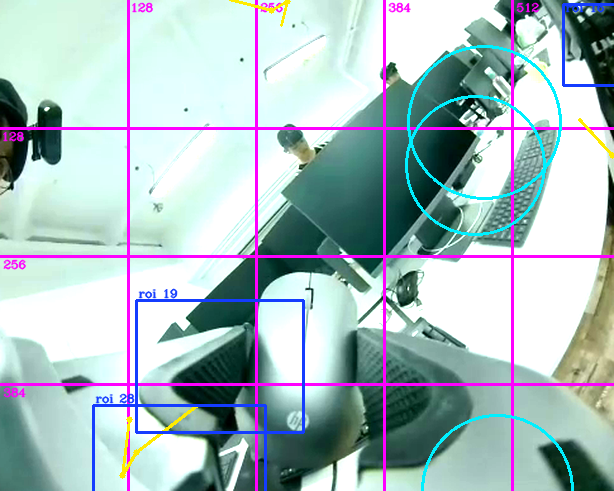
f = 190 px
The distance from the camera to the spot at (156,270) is 276 cm.
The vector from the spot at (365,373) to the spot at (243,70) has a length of 351 cm.
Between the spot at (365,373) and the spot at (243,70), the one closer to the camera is the spot at (365,373).
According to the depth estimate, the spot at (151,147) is 199 cm from the camera.
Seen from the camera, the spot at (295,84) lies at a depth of 296 cm.
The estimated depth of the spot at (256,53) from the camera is 201 cm.
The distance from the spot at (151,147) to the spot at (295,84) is 283 cm.
